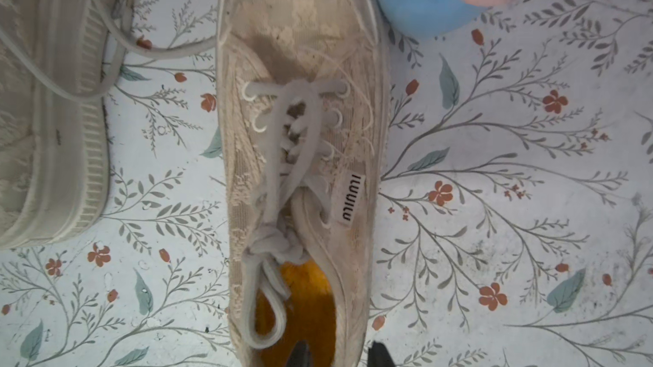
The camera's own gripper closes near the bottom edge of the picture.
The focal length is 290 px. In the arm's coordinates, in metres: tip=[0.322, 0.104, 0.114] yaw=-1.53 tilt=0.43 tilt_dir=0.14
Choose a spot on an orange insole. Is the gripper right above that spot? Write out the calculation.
Orange insole: at (301, 315)
Spot straight below the gripper: (344, 317)
Error right in the image ≈ -0.021 m
Error up in the image ≈ -0.004 m
Image right, in the arm's axes = (cos(yaw), sin(yaw)) = (cos(-1.53), sin(-1.53)) = (0.041, -0.999)
Image up, in the arm's axes = (-sin(yaw), cos(yaw)) = (0.999, 0.041)
Move = error right × image right + error up × image up = -0.021 × (0.041, -0.999) + (-0.004) × (0.999, 0.041) = (-0.005, 0.021) m
Target = tip + move = (0.322, 0.104) + (-0.005, 0.021) = (0.317, 0.125) m
Distance to move = √((-0.005)² + 0.021²) = 0.022 m
Lined up (within 0.02 m)? 0.022 ≥ 0.02, so no
